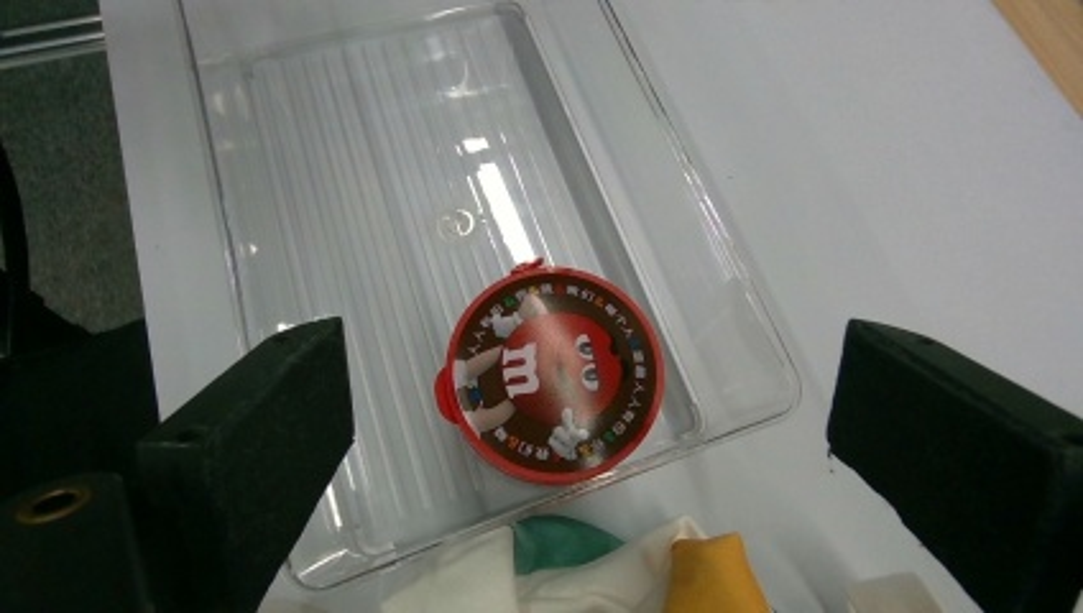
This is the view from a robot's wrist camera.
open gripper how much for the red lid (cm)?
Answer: Approximately 6.2 centimeters.
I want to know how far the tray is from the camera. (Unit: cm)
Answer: Approximately 27.4 centimeters.
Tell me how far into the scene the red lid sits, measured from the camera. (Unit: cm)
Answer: Approximately 15.8 centimeters.
